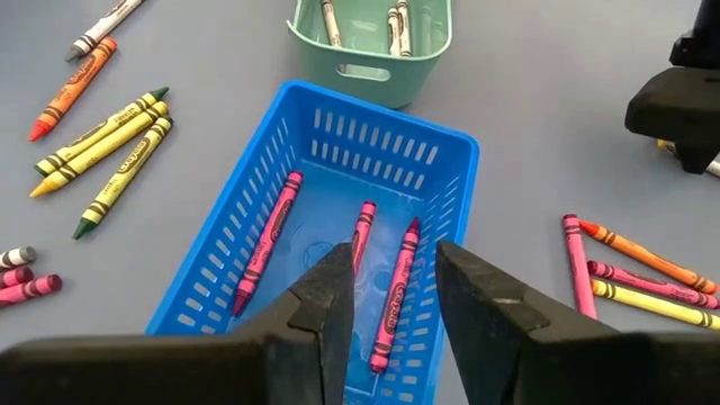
- Find the distance between the surface at (144,42) and the camera. Give it in centimetres. No need to be exact. Use a full sentence.
- The camera's distance to the surface at (144,42) comes out to 27 centimetres.
- Which one is closer up, the surface at (201,261) or the surface at (39,73)? Use a full sentence.
- In this photo, of the surface at (201,261) and the surface at (39,73), the one closer to the camera is the surface at (201,261).
- Which is farther away in this picture, the surface at (291,293) or the surface at (216,263)? Use a full sentence.
- Of the surface at (291,293) and the surface at (216,263), the more remote from the camera is the surface at (216,263).
- So which is further, the surface at (650,311) or the surface at (577,330)? Use a full sentence.
- Comparing how far the surface at (650,311) and the surface at (577,330) are from the camera, the farther is the surface at (650,311).
- What distance separates the surface at (201,261) from the surface at (291,293) (centimetres)? No need to be exact. Use a full sentence.
- The distance from the surface at (201,261) to the surface at (291,293) is 10 centimetres.
